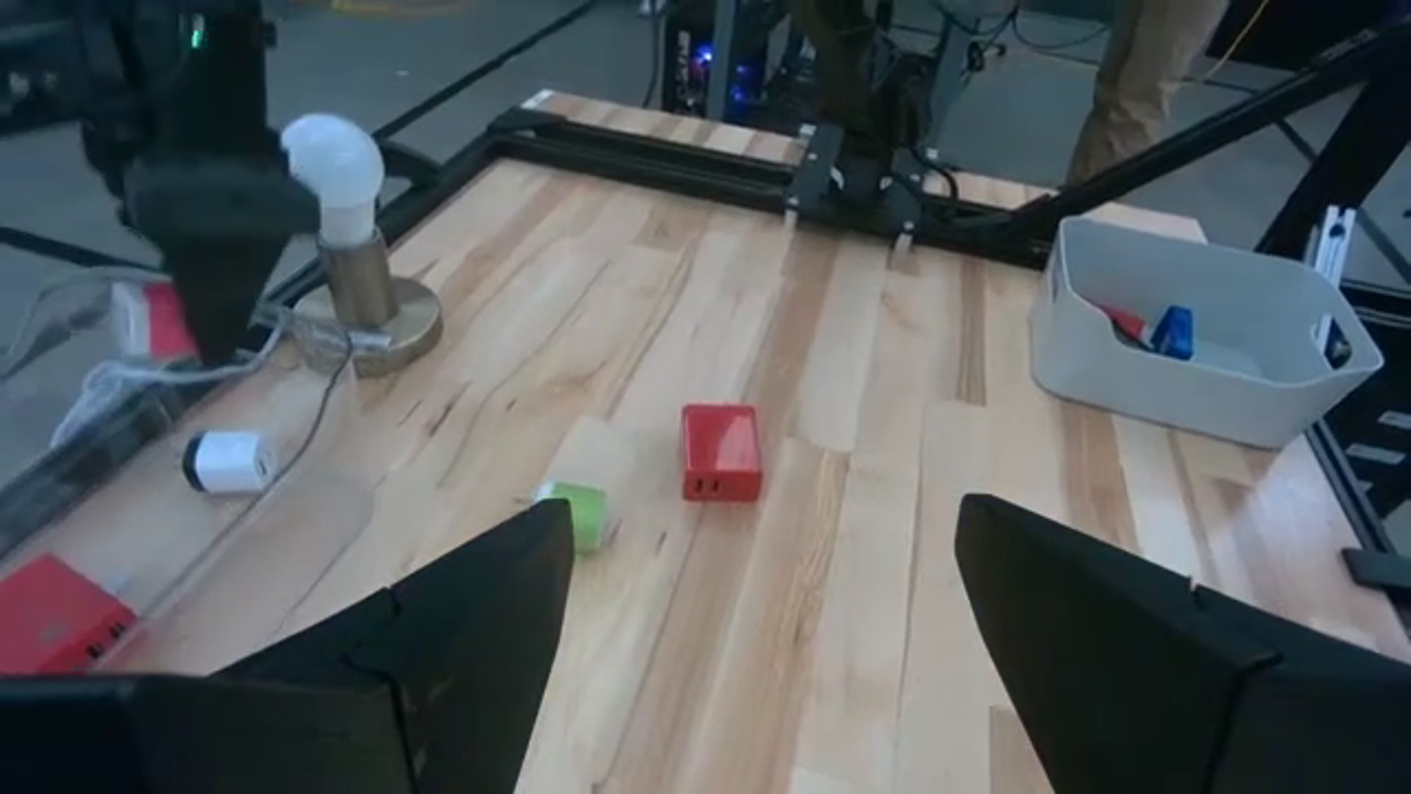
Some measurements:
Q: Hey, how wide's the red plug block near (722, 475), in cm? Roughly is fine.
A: 5 cm
